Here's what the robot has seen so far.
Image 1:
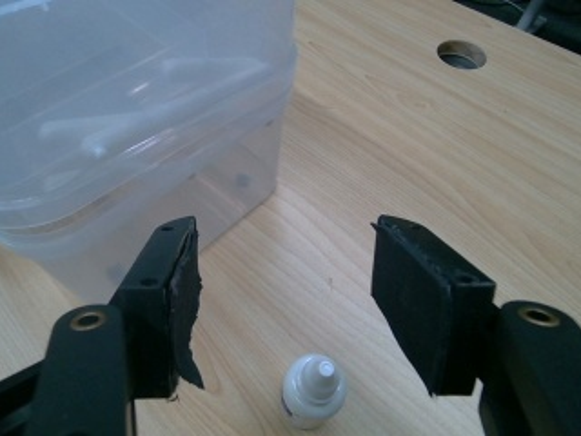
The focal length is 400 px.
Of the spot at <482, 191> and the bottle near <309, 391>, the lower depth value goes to the bottle near <309, 391>.
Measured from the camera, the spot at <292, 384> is 188 millimetres away.
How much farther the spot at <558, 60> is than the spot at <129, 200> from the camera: 248 millimetres.
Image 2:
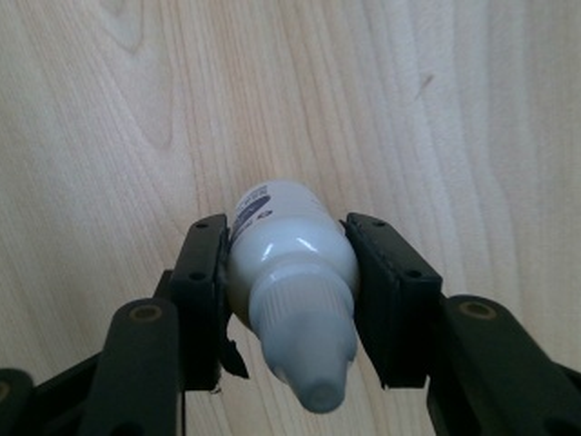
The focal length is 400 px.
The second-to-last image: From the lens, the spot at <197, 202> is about 237 millimetres away.
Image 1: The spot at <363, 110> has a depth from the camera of 372 millimetres.
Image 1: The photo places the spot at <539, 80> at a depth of 411 millimetres.
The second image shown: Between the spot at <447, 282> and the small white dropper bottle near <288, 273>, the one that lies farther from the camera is the spot at <447, 282>.
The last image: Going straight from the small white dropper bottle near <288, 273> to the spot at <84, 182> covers 113 millimetres.
